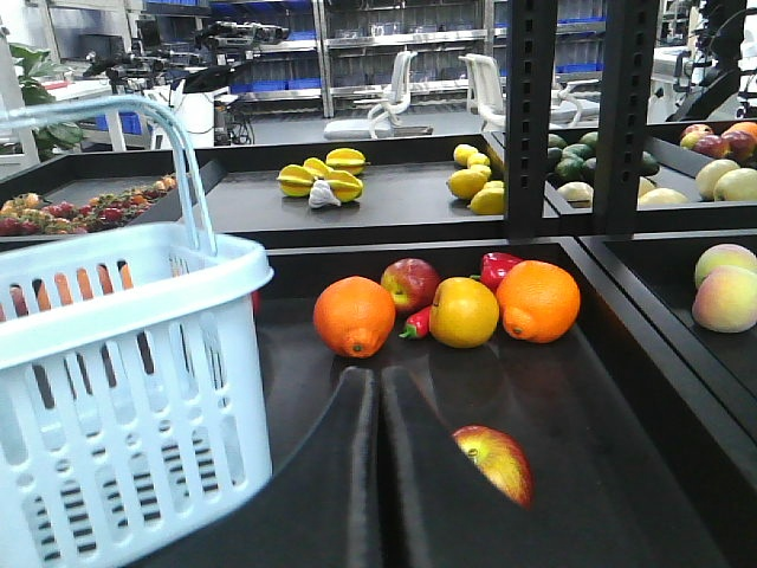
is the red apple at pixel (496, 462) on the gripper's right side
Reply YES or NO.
YES.

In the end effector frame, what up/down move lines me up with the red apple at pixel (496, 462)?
That's 19.1 cm down, gripper frame.

